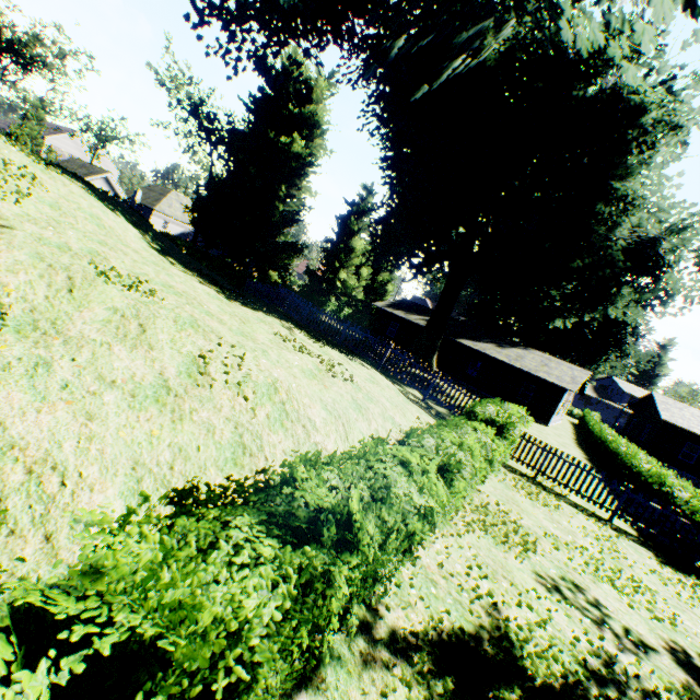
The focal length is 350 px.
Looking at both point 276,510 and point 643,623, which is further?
point 643,623

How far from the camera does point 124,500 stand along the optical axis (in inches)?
163

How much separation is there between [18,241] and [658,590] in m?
15.3

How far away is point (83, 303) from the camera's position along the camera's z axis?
18.9 ft

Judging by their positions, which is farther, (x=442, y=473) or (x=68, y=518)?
(x=442, y=473)

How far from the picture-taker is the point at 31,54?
155 feet

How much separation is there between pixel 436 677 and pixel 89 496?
14.3 ft

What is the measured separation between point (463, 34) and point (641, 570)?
1296 centimetres

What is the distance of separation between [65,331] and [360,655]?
227 inches

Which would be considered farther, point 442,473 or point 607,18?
point 607,18

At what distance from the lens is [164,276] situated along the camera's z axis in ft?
30.0

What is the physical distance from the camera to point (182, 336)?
6445 millimetres

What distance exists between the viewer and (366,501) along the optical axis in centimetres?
347

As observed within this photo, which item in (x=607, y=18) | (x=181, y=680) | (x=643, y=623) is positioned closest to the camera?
(x=181, y=680)

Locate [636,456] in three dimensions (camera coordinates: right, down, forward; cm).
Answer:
(1468, 547, 1797)

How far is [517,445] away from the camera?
44.1 ft

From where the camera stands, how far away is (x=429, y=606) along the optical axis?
479 cm

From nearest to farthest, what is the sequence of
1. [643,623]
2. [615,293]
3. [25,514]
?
[25,514] → [643,623] → [615,293]

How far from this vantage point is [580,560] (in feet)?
26.7

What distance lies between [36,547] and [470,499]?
832 centimetres

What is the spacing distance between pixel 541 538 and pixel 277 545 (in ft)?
28.6

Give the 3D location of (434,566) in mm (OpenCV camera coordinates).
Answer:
(1389, 3539, 5734)

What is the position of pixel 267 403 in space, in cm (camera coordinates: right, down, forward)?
(-154, 99, 655)
